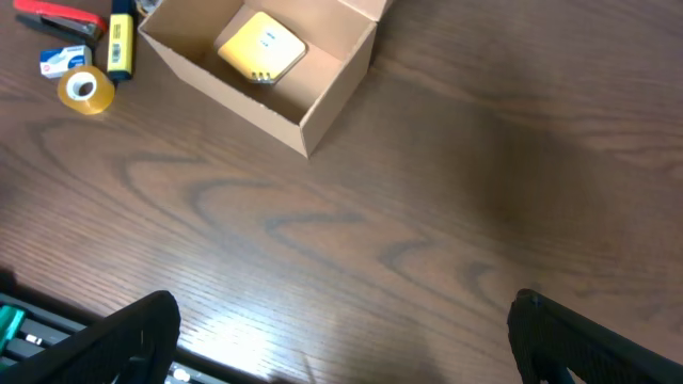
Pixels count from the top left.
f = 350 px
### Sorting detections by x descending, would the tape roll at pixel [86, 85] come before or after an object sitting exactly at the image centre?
after

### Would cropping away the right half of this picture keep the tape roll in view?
yes

